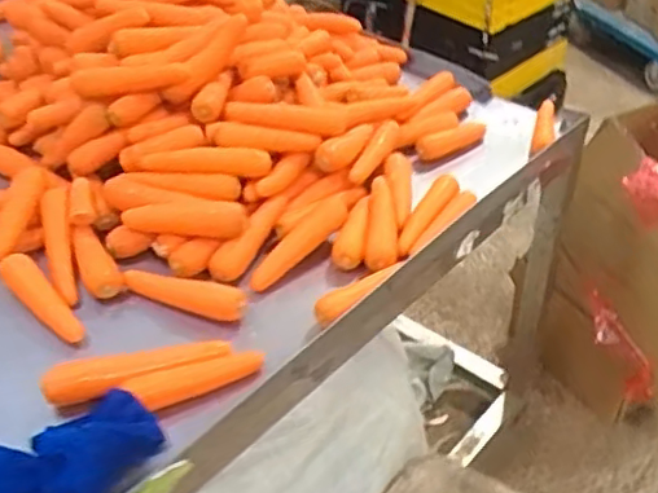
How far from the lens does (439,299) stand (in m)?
2.312

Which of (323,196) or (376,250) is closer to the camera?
(376,250)

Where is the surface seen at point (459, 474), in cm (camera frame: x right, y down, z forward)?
(27.2, 47.2, 151.6)

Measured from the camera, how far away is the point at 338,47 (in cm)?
158.4

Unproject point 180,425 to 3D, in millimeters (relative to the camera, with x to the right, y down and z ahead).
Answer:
(-161, 203, 883)

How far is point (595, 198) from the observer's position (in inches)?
62.63

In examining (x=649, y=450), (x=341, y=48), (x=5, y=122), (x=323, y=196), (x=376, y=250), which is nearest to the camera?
(x=376, y=250)

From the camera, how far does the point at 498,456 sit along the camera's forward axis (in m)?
1.860

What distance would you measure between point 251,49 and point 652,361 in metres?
1.121

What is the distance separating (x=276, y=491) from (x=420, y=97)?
783 millimetres

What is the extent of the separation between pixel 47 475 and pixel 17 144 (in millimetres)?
717

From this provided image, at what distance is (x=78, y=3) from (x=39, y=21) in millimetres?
76

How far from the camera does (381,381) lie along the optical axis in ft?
5.241

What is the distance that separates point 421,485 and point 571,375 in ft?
2.185

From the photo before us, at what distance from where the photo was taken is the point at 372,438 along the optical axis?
1510 mm

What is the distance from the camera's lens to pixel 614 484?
5.943 ft

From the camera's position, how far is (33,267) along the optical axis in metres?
1.109

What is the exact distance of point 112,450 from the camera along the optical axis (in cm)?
82.3

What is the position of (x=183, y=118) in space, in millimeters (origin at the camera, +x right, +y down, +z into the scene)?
(-217, -197, 1237)

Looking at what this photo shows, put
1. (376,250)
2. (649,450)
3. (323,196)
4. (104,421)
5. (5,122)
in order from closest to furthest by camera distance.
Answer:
(104,421) → (376,250) → (323,196) → (5,122) → (649,450)

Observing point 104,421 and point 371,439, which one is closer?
point 104,421

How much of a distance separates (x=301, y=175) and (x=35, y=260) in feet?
1.313

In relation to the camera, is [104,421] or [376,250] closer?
[104,421]
